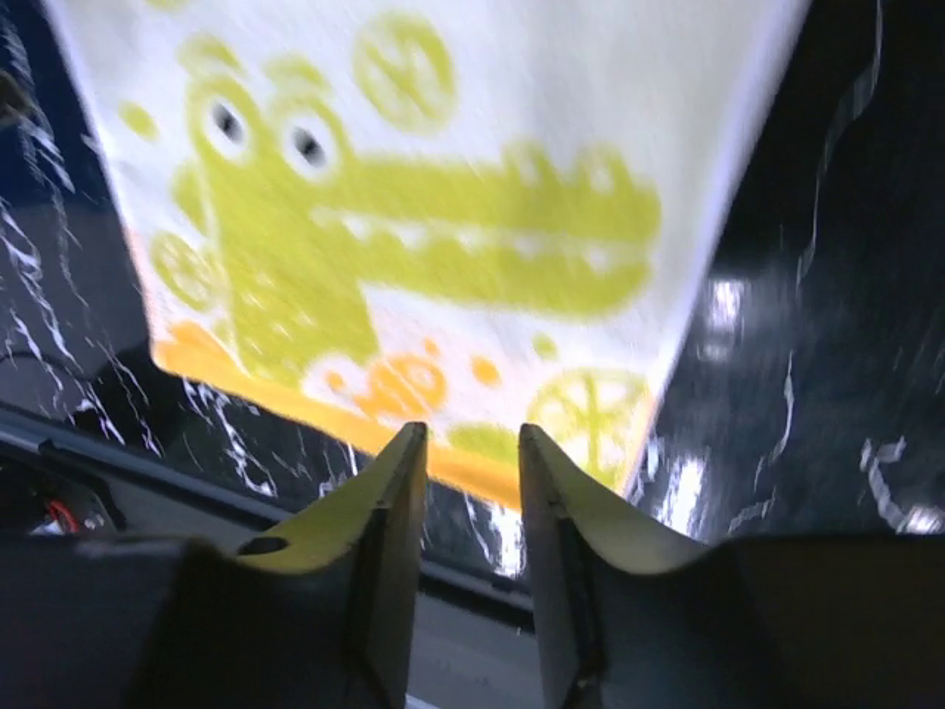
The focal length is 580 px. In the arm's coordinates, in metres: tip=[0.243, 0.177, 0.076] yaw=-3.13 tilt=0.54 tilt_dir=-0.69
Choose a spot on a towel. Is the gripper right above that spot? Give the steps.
Towel: at (437, 213)
Spot straight below the gripper: (549, 331)
Offset right in the image ≈ -0.040 m
Offset up in the image ≈ 0.037 m
Image right, in the arm's axes = (cos(yaw), sin(yaw)) = (cos(-3.13), sin(-3.13)) = (-1.000, -0.012)
Image up, in the arm's axes = (-sin(yaw), cos(yaw)) = (0.012, -1.000)
Move = offset right × image right + offset up × image up = -0.040 × (-1.000, -0.012) + 0.037 × (0.012, -1.000) = (0.040, -0.037) m
New position = tip + move = (0.243, 0.177) + (0.040, -0.037) = (0.283, 0.140) m
Distance to move = √(0.040² + (-0.037)²) = 0.054 m
Lined up (within 0.02 m)? 0.054 ≥ 0.02, so no
